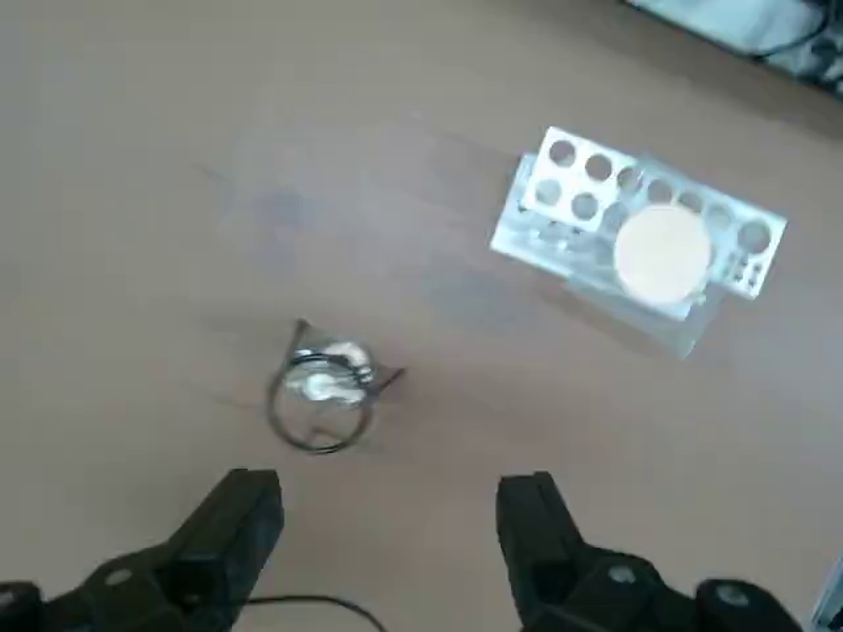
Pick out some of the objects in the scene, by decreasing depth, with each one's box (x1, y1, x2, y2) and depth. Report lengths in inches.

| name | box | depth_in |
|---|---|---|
| black wire ring | [242, 594, 389, 632] | 21.7 |
| perforated metal plate | [490, 154, 706, 321] | 20.4 |
| white round disc | [323, 341, 371, 367] | 19.5 |
| perforated metal plate | [620, 158, 786, 299] | 16.9 |
| white round disc | [614, 204, 711, 304] | 16.7 |
| perforated metal plate | [520, 128, 638, 232] | 16.5 |

